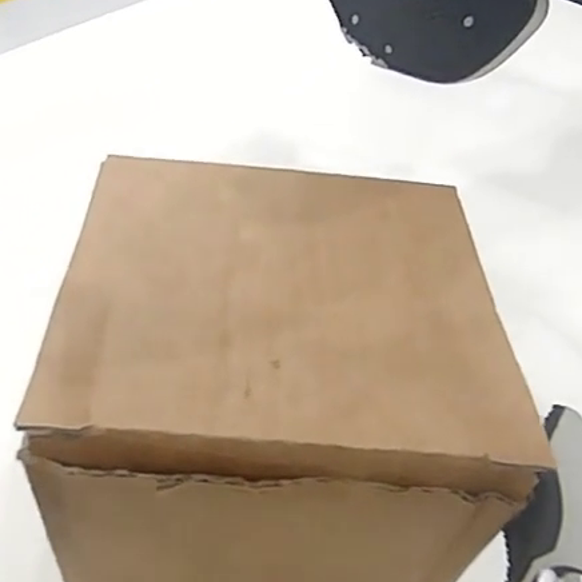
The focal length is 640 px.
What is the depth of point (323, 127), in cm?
30.7
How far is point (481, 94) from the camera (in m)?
0.340
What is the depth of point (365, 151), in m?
0.297
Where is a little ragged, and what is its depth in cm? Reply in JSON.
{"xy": [274, 395], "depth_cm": 9.9}
